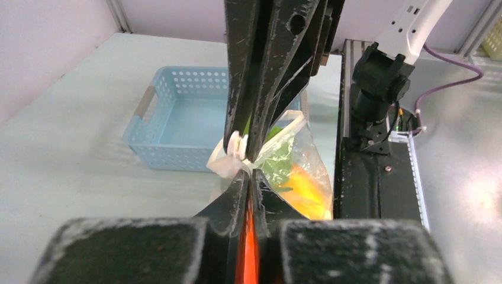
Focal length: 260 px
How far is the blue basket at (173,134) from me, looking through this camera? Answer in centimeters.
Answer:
51.3
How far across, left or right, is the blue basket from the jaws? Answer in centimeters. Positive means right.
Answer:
-15.8
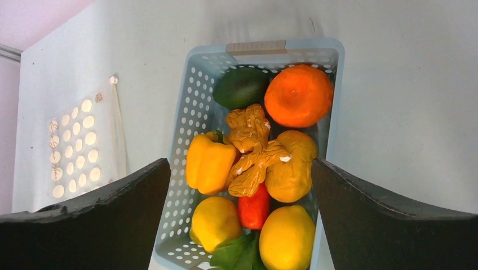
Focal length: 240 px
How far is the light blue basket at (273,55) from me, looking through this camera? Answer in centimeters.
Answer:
29.7
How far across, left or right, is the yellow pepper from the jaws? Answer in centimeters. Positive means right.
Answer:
-3.8
